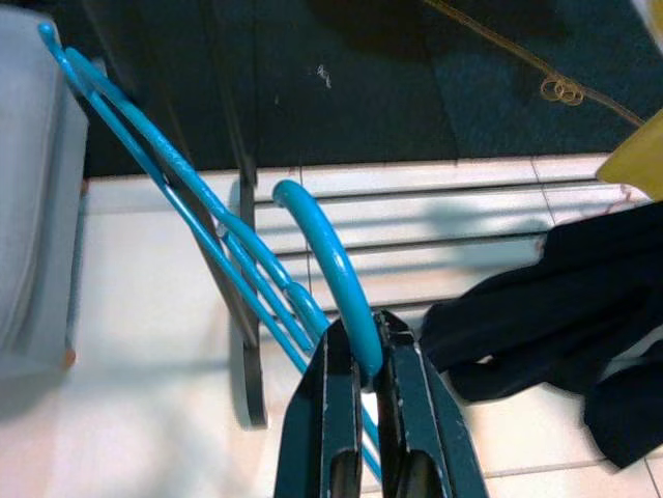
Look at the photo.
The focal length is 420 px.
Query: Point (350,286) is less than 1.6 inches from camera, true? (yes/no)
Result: no
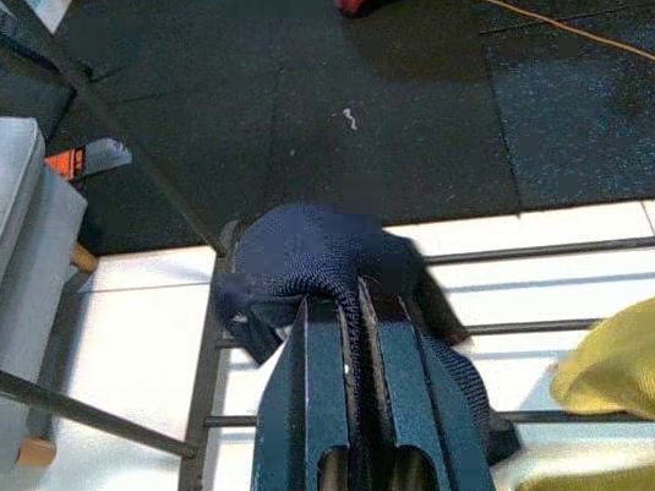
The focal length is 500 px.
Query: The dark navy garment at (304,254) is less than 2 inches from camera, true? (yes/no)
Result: no
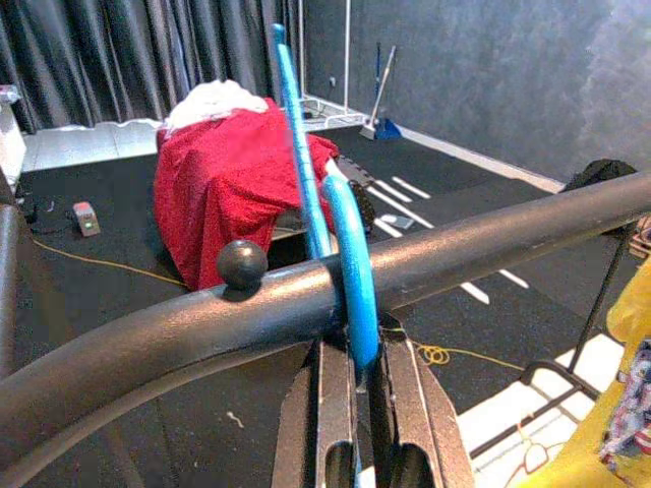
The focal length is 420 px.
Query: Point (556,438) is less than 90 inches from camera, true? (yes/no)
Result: yes
